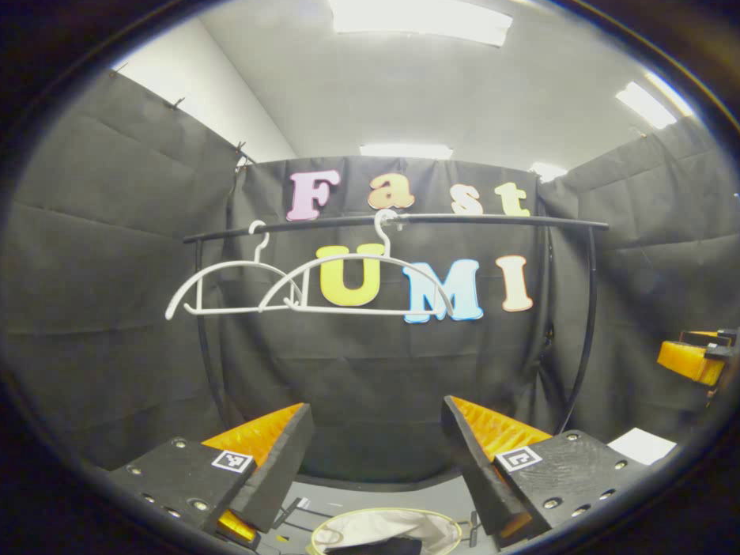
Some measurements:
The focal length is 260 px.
lens-to-pale ceiling at (422, 94) distance (centimetres) = 190.5
additional distance pixel (429, 134) beyond pixel (258, 375) (centimetres) = 149.3
pixel (303, 115) range from camera (centimetres) = 246.8
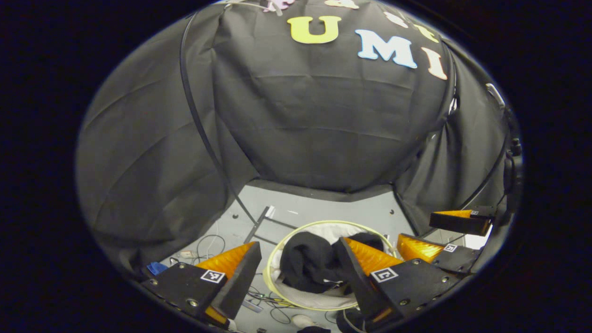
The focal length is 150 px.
lens-to-black cloth wall at (326, 115) distance (centimetres) = 78.0
pixel (218, 189) range from camera (centimetres) = 102.0
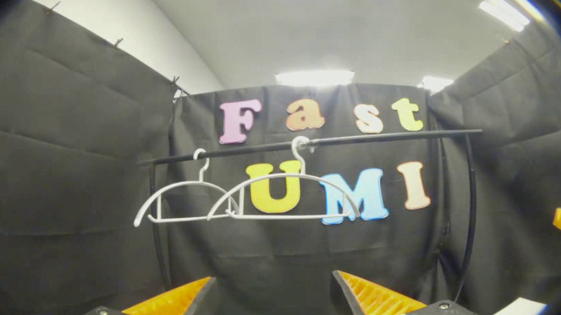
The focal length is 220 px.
lens-to-pixel (313, 272) distance (centimetres) = 97.0
the black rail at (382, 137) range from camera (centimetres) = 48.2
